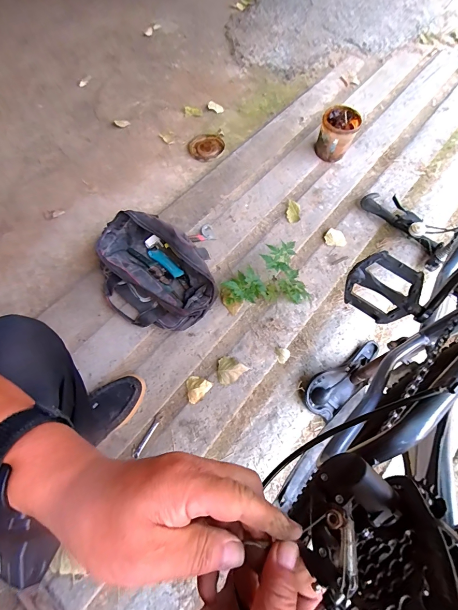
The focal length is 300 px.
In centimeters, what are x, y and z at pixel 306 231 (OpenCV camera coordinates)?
(24.5, -23.2, 95.1)

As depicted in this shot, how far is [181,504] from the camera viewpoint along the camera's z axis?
0.19m

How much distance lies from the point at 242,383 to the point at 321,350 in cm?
23.2

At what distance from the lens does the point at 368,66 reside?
1.24 m

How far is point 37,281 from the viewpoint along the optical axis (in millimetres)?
880

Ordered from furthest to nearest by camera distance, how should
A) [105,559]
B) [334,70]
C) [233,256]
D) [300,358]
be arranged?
[334,70] > [233,256] > [300,358] > [105,559]

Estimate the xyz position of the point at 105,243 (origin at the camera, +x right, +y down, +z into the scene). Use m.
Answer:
(-0.335, -0.167, 0.825)

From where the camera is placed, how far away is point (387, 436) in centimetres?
24.0

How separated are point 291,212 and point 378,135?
498mm

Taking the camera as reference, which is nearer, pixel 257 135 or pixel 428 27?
pixel 257 135

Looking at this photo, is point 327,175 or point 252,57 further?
point 252,57

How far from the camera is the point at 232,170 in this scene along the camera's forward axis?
1.03 m

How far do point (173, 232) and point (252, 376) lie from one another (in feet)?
1.39

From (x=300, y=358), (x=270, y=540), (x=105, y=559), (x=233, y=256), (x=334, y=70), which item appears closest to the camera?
(x=105, y=559)

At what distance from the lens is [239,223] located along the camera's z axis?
95.9 centimetres

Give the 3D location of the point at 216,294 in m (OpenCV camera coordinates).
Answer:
(-0.035, -0.028, 0.835)

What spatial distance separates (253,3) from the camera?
1328 mm

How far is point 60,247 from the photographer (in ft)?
3.06

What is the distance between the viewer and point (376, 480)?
20.1 centimetres

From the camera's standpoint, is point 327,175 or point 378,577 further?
point 327,175

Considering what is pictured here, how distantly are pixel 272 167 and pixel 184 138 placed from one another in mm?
351

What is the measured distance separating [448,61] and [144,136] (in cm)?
129.5

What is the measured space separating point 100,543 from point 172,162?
110.9 centimetres
